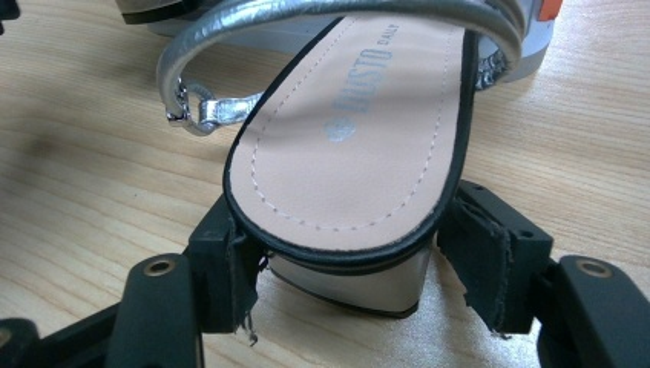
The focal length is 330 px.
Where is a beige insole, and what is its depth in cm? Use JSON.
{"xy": [342, 157], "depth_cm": 7.0}
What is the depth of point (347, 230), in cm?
6.0
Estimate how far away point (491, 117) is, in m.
0.14
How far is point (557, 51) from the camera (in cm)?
15.2
